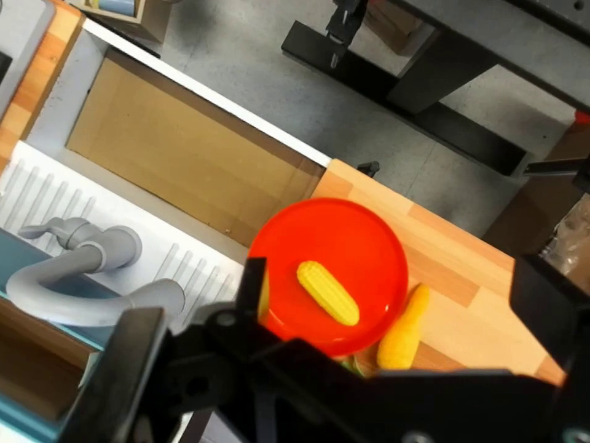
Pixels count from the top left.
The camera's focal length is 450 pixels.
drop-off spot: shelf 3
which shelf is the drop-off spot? shelf 3
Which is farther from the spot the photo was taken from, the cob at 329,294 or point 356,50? point 356,50
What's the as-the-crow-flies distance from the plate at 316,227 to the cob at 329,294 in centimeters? 7.8 cm
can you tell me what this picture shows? a robot gripper is over a kitchen counter with a corn cob on a red plate, next to a sink with a grey faucet.
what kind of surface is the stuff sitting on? it's on a light wooden countertop.
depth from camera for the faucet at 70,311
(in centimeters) 37.1 cm
